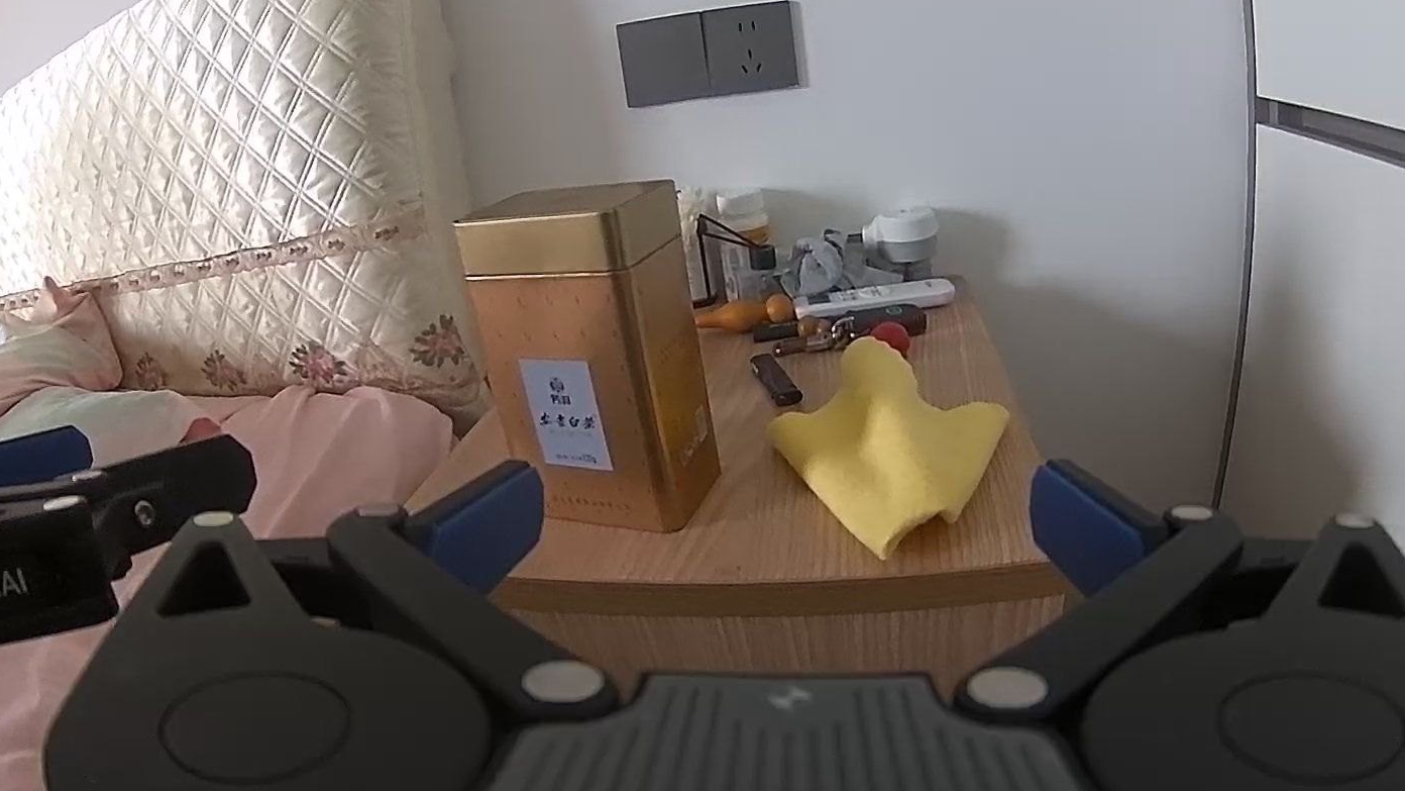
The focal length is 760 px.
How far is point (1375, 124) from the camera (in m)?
0.47
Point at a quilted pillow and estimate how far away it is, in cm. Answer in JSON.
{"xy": [238, 162], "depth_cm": 61.9}
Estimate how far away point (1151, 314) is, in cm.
74.9
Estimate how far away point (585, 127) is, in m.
0.73
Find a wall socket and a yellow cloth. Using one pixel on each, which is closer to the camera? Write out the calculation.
Wall socket: pixel (743, 47), depth ≈ 69.1 cm
Yellow cloth: pixel (878, 454), depth ≈ 39.2 cm
Depths: 39.2 < 69.1
Answer: yellow cloth
